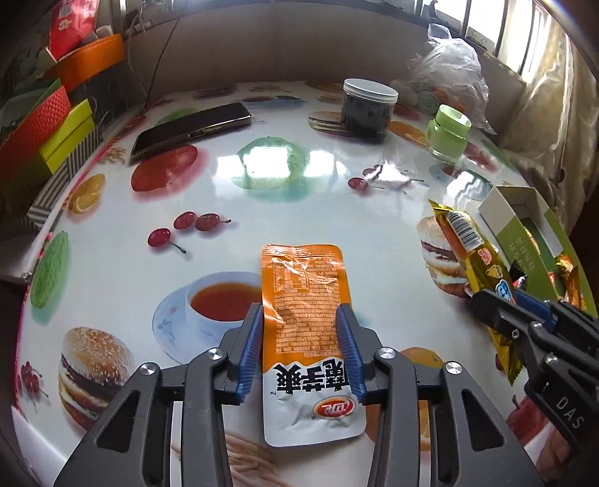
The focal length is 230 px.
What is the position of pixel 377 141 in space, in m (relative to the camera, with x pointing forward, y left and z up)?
(0.246, -0.097, 0.135)

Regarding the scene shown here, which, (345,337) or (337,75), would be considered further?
(337,75)

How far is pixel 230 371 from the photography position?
0.071m

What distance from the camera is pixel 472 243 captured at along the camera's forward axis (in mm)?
113

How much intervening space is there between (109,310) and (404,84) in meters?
0.542

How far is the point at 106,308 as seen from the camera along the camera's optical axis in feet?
0.400

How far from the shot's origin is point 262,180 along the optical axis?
194 mm

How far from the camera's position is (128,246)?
0.151m

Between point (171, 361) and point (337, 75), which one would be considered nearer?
point (171, 361)

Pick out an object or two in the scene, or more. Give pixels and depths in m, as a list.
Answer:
- white lid (370, 90): 0.213 m
- green jar (447, 134): 0.211 m
- fruit-print table (262, 209): 0.174 m
- phone (191, 127): 0.237 m

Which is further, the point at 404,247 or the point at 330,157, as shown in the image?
the point at 330,157

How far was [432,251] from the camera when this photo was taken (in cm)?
15.9

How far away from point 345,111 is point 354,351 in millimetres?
275

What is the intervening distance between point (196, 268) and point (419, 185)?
215 millimetres

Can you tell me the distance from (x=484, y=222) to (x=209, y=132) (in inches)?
12.99

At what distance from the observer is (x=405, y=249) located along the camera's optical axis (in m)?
0.159

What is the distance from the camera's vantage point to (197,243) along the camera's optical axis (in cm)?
15.5

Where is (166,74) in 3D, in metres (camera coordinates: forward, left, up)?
(0.329, 0.288, 0.387)
